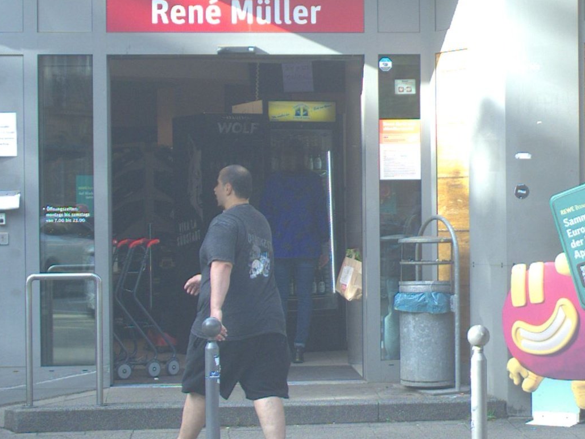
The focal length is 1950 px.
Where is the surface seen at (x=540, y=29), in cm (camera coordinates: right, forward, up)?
(161, 1258, 122)

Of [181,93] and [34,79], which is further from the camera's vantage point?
[181,93]

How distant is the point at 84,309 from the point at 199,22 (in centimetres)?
214

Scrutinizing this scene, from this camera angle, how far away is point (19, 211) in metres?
13.5

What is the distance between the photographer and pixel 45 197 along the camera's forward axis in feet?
44.5

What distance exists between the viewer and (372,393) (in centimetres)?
1327

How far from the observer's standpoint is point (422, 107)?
13.7m

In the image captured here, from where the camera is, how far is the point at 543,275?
12471 millimetres

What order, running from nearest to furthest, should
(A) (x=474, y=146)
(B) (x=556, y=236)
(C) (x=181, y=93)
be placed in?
(B) (x=556, y=236), (A) (x=474, y=146), (C) (x=181, y=93)

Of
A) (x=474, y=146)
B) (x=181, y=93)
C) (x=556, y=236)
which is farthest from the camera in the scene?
(x=181, y=93)

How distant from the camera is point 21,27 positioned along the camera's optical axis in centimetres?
1354

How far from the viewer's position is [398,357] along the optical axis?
543 inches

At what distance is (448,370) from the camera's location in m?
13.0

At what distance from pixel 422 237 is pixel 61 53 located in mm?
2830

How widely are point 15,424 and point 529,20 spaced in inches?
167

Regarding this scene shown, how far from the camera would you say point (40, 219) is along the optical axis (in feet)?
44.5

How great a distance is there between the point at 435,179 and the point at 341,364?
2283 mm

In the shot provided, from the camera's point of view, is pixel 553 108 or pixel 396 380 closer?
pixel 553 108

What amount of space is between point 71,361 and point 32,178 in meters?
1.29

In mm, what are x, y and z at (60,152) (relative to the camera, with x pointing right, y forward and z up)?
(-1616, 13675, 465)

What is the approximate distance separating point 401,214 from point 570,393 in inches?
80.7

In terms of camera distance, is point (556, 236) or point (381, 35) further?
point (381, 35)

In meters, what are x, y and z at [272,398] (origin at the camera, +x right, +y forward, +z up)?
(-0.11, 10.61, -0.97)
